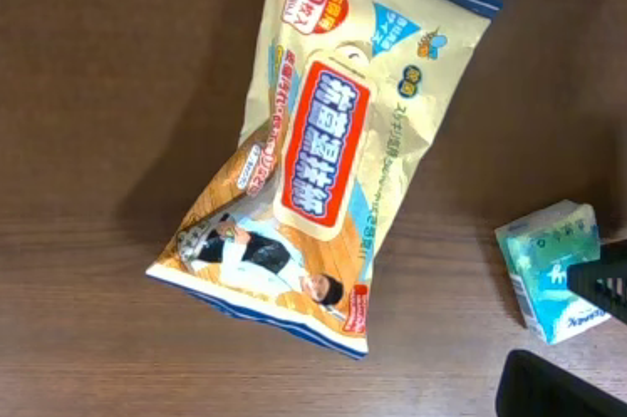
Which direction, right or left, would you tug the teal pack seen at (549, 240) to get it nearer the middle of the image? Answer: Left
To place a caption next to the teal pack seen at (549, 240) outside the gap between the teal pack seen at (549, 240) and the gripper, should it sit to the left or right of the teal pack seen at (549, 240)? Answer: Right
